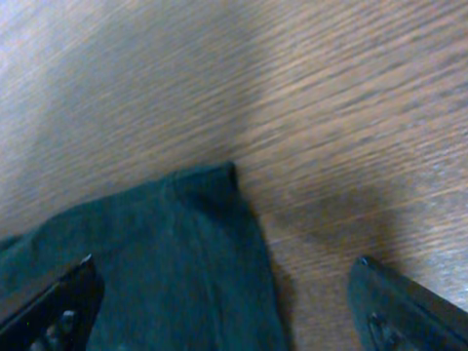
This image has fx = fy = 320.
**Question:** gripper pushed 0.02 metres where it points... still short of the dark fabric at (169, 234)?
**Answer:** Yes.

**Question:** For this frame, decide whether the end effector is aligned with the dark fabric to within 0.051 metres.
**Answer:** Yes.

